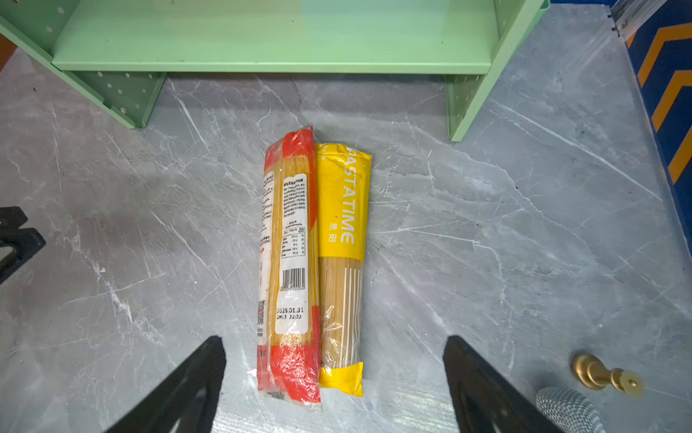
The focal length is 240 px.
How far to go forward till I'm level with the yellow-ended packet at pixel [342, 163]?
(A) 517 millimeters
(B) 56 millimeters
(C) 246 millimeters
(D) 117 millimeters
C
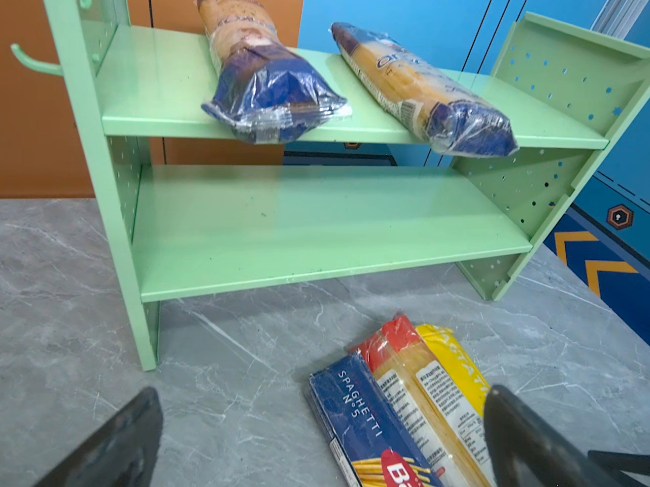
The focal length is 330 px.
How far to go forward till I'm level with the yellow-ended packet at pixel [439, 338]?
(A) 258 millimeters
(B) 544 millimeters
A
